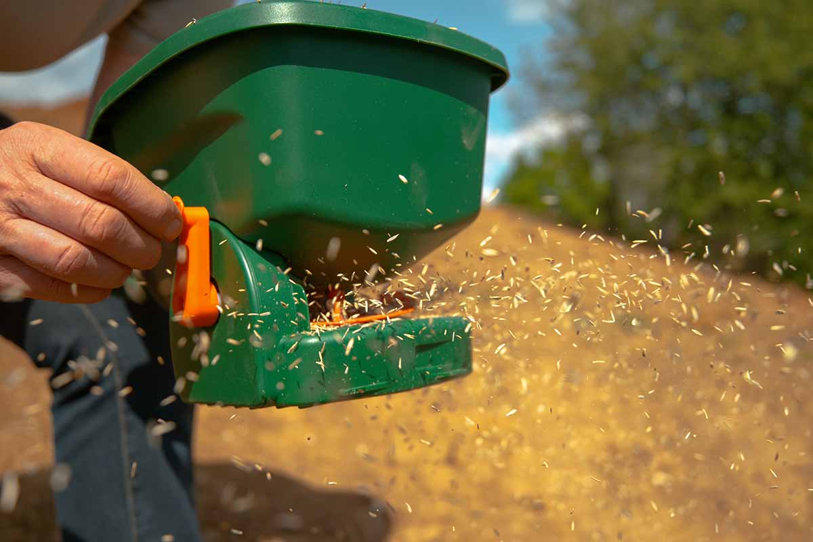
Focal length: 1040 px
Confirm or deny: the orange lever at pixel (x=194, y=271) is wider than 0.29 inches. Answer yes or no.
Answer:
Yes
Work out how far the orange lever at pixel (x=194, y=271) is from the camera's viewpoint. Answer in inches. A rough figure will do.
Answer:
22 inches
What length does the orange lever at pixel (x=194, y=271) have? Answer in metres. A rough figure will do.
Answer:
0.06 metres
